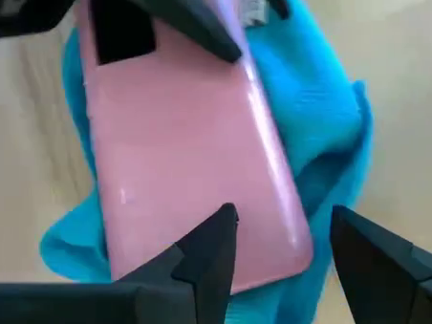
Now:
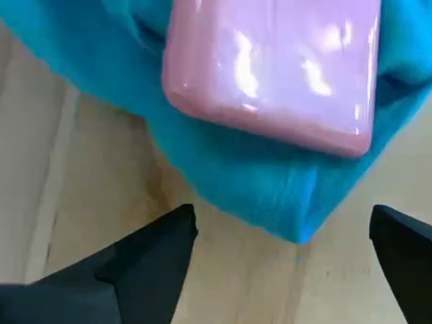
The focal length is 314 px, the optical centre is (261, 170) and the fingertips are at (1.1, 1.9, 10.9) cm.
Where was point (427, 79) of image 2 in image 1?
[359, 133]
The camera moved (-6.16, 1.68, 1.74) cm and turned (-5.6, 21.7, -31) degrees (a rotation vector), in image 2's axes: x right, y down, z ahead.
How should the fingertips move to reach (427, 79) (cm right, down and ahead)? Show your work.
Same point in image 1: (359, 133)
Lens distortion: small
With the camera's turn undone = (359, 133) rotated by (5.6, -21.7, 31) degrees = (256, 128)
Parallax in x = 256 - 427 = -171 px
Pixels from centre = 256 - 261 = -5 px
Depth = (focal length * move right - pixels from centre * move ahead) / parallax = (314 * (-6.16) - (-5) * 1.74) / (-171) = (-1934.24 - (-8.7)) / (-171) = -1925.54 / (-171) = 11.3 cm
Right of the camera = (x - centre x) * depth / focal length = (427 - 261) * 11.3 / 314 = 6.0 cm
Down from the camera = (y - centre y) * depth / focal length = (79 - 170) * 11.3 / 314 = -3.3 cm
Offset = (right, down, depth) - fingertips = (6.0, -3.3, 11.3) - (1.1, 1.9, 10.9) = (4.9, -5.2, 0.4) cm
Would closing now pinch that exact spot? no
